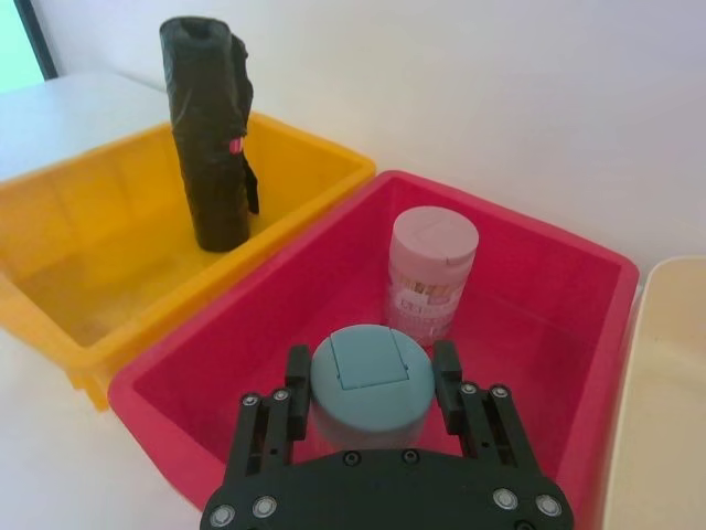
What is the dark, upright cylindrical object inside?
The yellow bin.
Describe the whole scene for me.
Three plastic bins, one yellow, one bright pink and one cream, stand in a row on a white surface against a pale wall. A dark cylindrical object stands in the yellow bin and a pale pink jar is in the pink one. In the foreground, a black two-fingered gripper has a container with a blue-grey lid between its fingers.
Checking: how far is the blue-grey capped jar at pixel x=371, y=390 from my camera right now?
About 159 mm
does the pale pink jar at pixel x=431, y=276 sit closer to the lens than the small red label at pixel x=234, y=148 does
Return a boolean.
True
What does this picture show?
A black gripper holds a container with a blue-grey lid over a bright pink bin, with other bins on either side.
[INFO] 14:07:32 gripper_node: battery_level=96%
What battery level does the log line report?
The log line reports a battery level of 96%.
